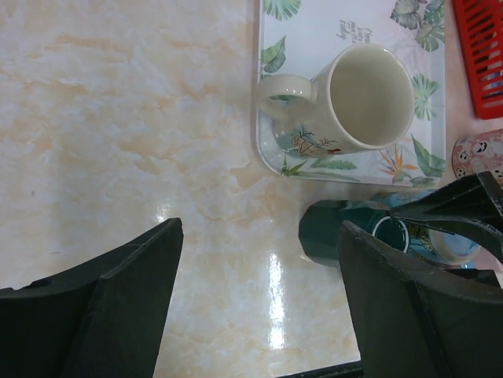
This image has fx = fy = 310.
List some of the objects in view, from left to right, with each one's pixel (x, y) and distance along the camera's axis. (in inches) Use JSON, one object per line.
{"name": "white leaf-print tray", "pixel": [299, 37], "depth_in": 15.7}
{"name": "white ceramic mug", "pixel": [364, 99], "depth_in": 12.3}
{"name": "red plastic basket", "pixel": [479, 22], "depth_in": 18.7}

